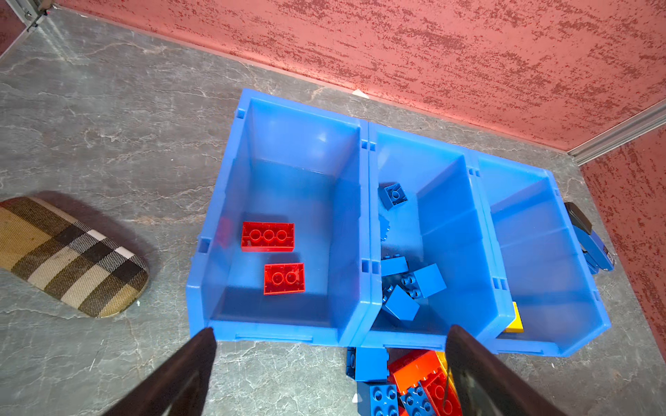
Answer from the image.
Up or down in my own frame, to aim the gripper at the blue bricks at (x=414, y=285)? Down.
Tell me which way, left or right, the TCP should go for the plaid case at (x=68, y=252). Left.
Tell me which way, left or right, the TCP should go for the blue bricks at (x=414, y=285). Right.
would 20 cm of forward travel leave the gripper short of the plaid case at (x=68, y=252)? No.
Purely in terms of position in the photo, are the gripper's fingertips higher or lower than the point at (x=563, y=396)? Higher.
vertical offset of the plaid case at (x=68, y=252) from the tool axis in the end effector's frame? Down 5.2 cm.
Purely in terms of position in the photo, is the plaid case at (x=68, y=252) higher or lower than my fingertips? Higher.
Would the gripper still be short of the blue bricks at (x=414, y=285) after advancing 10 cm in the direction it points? Yes.
